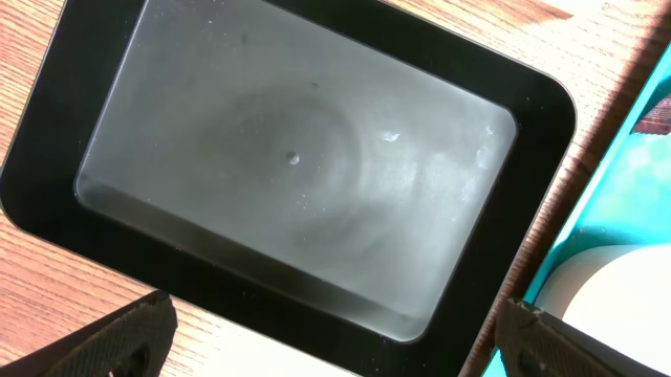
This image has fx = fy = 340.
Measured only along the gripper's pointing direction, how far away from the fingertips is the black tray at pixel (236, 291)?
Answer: Roughly 9 cm.
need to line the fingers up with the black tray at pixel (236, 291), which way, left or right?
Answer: Left!
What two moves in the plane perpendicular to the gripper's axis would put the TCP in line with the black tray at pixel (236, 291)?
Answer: 6 cm left / 8 cm down.
